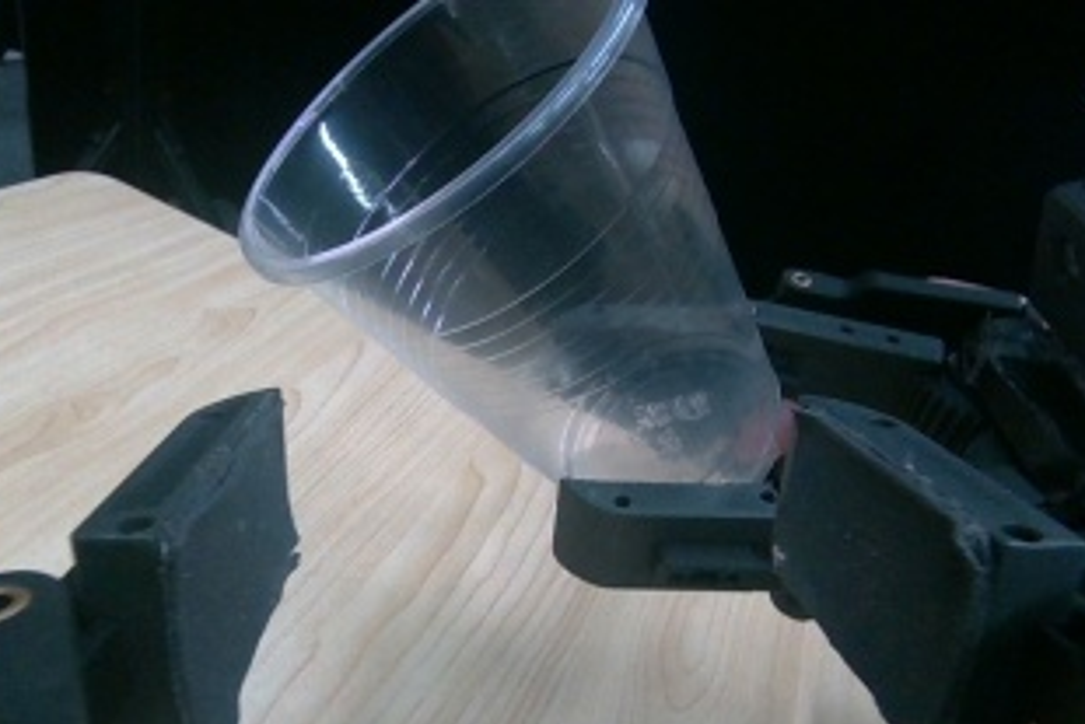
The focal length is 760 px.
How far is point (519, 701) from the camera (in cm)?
28.3
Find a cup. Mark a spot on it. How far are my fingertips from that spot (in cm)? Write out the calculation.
Where the fingertips would meet: pixel (530, 470), depth ≈ 11.4 cm
Cup: pixel (477, 201), depth ≈ 9.1 cm
Ahead = object depth - fingertip depth = 9.1 - 11.4 = -2.3 cm
Right of the fingertips ≈ -0.8 cm
Down from the fingertips ≈ -3.4 cm
Distance = √(ahead² + right² + down²) = √((-2.3)² + (-0.8)² + (-3.4)²) = 4.2 cm
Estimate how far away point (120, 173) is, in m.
1.39
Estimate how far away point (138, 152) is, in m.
1.37
